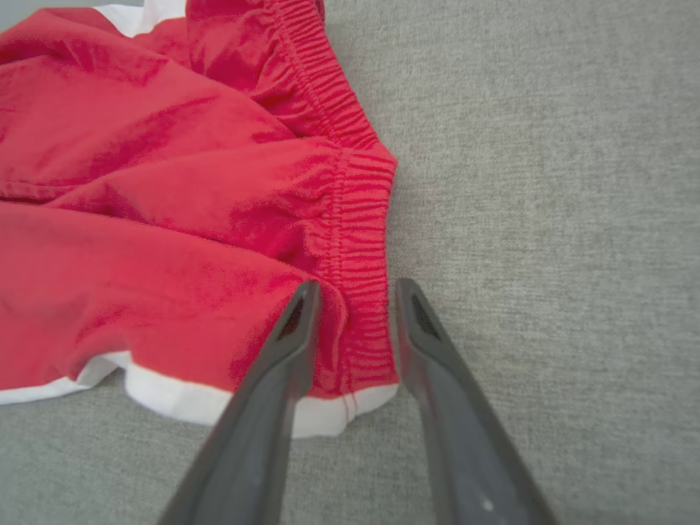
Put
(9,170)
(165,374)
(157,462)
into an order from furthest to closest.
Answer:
(9,170) → (157,462) → (165,374)

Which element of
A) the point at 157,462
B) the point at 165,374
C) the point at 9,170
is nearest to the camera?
the point at 165,374

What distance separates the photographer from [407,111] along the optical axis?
14.7cm

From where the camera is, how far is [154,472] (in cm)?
13.1

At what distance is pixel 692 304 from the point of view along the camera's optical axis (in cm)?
9.9

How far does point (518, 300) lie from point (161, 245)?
0.128 meters

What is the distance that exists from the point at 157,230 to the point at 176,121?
0.055 metres

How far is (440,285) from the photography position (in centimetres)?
12.0

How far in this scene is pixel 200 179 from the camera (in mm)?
134

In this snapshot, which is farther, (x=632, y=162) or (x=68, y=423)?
(x=68, y=423)

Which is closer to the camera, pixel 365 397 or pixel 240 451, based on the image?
pixel 240 451

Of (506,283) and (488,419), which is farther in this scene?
(506,283)

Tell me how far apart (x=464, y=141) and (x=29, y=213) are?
0.201 meters

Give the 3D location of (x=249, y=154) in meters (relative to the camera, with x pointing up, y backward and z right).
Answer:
(0.041, -0.136, -0.039)

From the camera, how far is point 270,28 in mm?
152

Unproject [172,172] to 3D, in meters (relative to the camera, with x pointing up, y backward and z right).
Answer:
(0.035, -0.138, -0.070)

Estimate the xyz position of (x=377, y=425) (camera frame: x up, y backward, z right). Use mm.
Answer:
(-51, -113, 9)

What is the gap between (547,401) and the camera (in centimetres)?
10.2

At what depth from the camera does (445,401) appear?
0.072 meters

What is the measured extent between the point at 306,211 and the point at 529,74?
0.101m

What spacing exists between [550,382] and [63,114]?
10.39 inches

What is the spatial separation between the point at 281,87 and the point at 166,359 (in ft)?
0.378

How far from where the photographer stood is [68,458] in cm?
14.6
